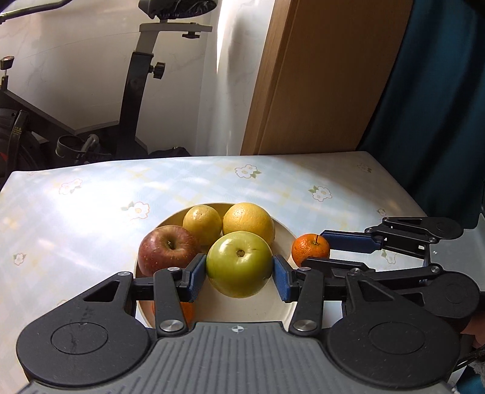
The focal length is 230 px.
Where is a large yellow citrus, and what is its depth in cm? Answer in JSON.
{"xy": [243, 216], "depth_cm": 24.7}
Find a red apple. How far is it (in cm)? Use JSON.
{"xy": [170, 245], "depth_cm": 20.2}
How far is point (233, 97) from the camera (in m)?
0.553
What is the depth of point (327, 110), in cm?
43.1
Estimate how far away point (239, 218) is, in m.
0.247
